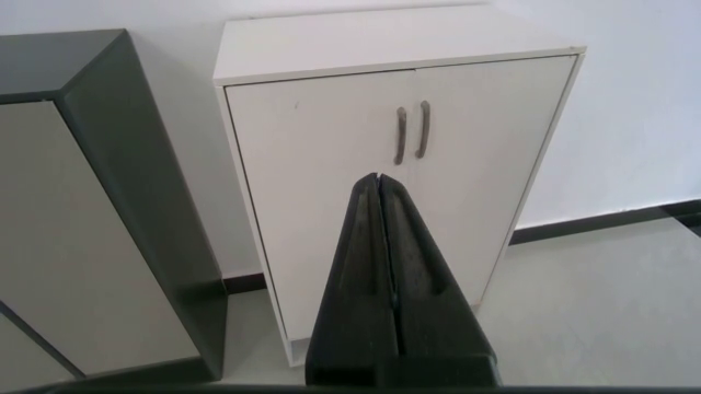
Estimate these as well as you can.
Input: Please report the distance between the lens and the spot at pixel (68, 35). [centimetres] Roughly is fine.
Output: The depth is 60 cm.
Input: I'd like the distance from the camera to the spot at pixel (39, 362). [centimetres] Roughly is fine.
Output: About 75 cm.
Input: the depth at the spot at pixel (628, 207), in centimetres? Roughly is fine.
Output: The camera is 134 cm from the spot at pixel (628, 207).
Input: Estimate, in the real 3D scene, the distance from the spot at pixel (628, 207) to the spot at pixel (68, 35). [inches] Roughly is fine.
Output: About 67 in, straight-line.
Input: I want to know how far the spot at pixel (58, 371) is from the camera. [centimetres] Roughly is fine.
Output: 78 cm from the camera.
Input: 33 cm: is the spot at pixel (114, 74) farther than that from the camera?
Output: Yes.
